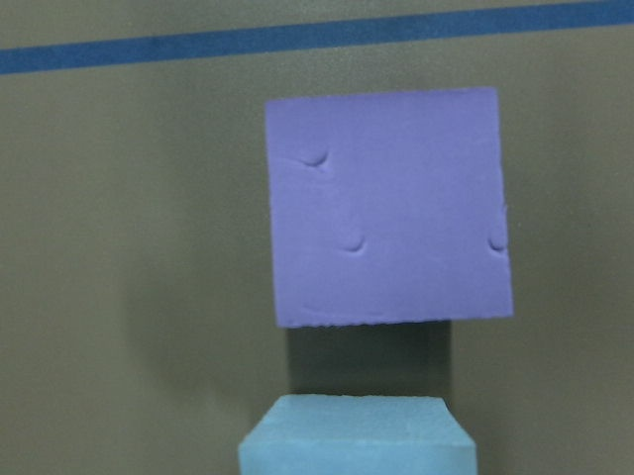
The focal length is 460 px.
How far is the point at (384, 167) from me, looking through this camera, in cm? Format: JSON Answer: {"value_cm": 11.9}
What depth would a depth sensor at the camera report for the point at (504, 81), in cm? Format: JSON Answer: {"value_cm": 17.8}
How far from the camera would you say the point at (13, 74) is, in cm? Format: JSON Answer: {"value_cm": 18.4}
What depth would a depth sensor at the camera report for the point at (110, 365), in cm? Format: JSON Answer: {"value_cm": 18.1}
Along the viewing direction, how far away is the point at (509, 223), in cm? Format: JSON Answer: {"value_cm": 17.7}
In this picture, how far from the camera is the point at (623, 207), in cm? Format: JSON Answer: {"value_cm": 17.6}
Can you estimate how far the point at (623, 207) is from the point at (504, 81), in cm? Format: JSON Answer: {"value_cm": 6.7}
